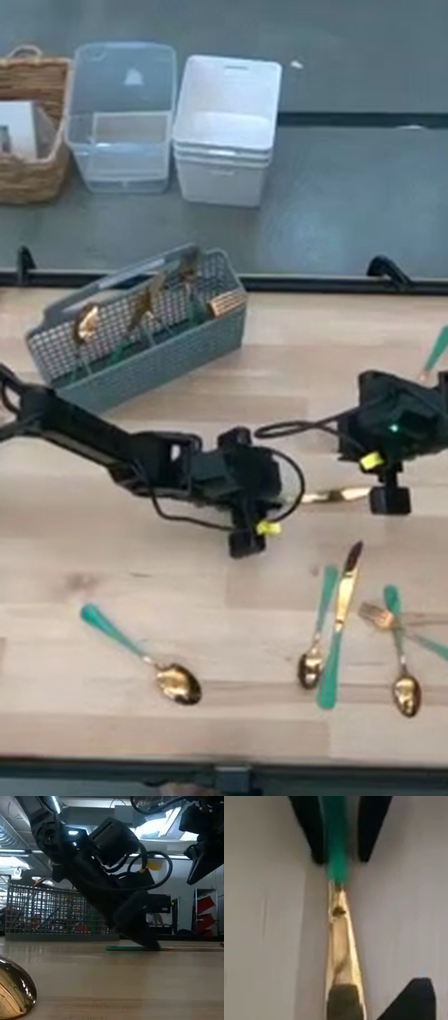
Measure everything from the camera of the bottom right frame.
camera to the spot at pixel (436, 824) distance pls
Round it.
Answer:
The depth is 25 cm.
Please tell me the depth of the spot at pixel (345, 973) as seen from the camera. Round it.
Answer:
About 23 cm from the camera.
how far away is the spot at pixel (401, 870) from the camera in this shot
Round it.
Answer:
Roughly 25 cm from the viewpoint.
